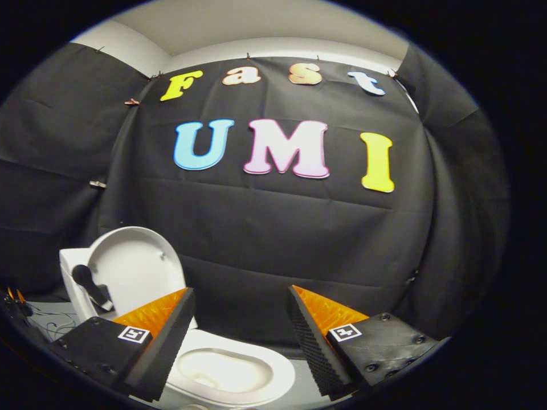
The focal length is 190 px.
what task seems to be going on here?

the open gripper is near a toilet with its lid up, maybe to close the lid, but it's hard to be sure.

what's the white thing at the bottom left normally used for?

going to the bathroom

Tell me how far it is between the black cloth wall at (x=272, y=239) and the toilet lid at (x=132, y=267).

about 20.0 inches

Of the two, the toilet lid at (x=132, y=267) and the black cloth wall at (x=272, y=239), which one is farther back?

the black cloth wall

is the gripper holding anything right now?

no, it's empty

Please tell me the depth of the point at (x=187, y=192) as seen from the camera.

about 31.5 inches

